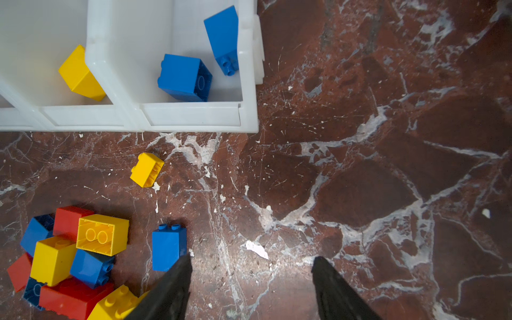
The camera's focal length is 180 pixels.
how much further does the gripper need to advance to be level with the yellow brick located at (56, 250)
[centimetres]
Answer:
7.7 cm.
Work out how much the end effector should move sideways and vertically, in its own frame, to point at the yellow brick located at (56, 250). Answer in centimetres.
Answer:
Left 21.4 cm, then down 8.6 cm.
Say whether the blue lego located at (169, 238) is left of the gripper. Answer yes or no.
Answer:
Yes.
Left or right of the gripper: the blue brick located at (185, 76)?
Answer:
Left.
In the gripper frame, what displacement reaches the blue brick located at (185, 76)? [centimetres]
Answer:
Left 5.9 cm, then up 7.8 cm, then forward 12.6 cm.
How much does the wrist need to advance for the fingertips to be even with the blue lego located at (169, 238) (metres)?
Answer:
0.075 m.
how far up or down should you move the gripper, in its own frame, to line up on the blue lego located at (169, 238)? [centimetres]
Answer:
Down 6.6 cm.
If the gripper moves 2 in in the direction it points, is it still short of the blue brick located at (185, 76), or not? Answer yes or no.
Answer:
Yes.
